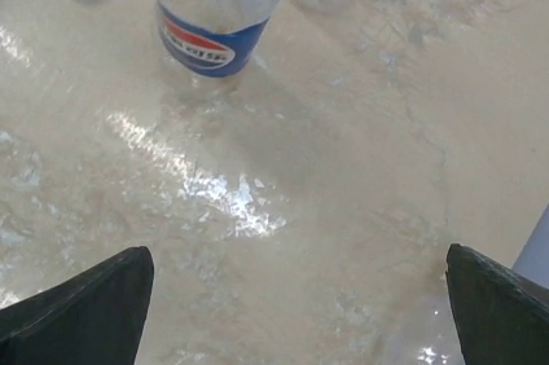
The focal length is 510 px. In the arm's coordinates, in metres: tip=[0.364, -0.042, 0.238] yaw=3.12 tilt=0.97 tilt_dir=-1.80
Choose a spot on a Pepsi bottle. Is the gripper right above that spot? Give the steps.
Pepsi bottle: at (212, 31)
Spot straight below the gripper: (213, 241)
Offset right in the image ≈ -0.017 m
Offset up in the image ≈ 0.098 m
Image right, in the arm's axes = (cos(yaw), sin(yaw)) = (cos(3.12), sin(3.12)) = (-1.000, 0.022)
Image up, in the arm's axes = (-sin(yaw), cos(yaw)) = (-0.022, -1.000)
Move = offset right · image right + offset up · image up = -0.017 · (-1.000, 0.022) + 0.098 · (-0.022, -1.000) = (0.015, -0.098) m
New position = tip + move = (0.364, -0.042) + (0.015, -0.098) = (0.379, -0.140) m
Distance to move = √(0.015² + (-0.098)²) = 0.099 m
Lined up (within 0.02 m)? 0.099 ≥ 0.02, so no
